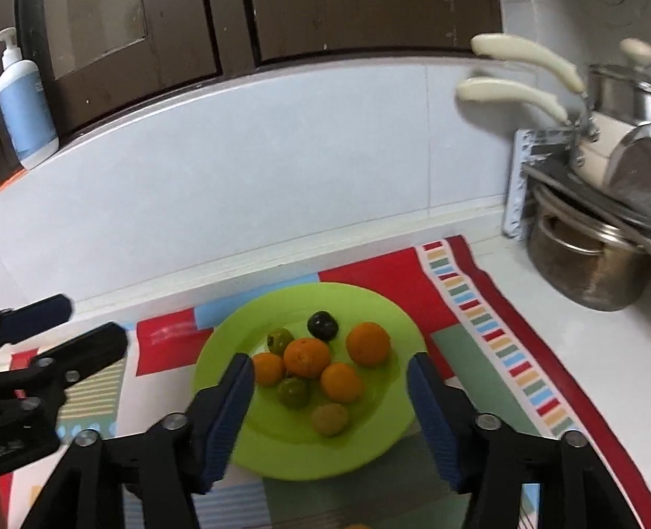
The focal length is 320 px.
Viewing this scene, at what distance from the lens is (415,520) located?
169mm

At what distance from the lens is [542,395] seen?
0.23m

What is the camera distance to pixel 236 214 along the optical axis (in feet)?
1.12

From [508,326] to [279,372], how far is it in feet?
0.78

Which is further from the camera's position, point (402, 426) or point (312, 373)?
point (312, 373)

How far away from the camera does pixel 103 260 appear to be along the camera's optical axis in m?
0.32

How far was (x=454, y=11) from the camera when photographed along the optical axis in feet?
1.01

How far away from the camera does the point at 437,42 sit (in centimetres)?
33.3

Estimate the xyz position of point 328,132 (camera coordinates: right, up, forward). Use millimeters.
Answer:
(3, 137, 316)

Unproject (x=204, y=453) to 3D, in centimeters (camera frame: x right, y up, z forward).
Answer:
(-3.0, -4.6, 6.5)

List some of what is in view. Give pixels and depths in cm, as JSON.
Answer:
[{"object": "green plate", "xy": [378, 430], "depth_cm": 22.3}, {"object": "patterned mat", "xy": [483, 330], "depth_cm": 30.1}, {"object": "dark plum", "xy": [322, 325], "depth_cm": 30.4}]

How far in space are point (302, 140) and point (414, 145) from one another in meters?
0.13

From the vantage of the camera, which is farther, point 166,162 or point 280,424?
point 166,162

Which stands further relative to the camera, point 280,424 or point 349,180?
point 349,180

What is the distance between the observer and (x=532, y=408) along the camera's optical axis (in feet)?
0.72

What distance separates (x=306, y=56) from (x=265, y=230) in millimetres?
212

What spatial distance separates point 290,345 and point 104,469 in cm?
22.7

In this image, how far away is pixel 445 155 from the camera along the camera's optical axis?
0.36 meters
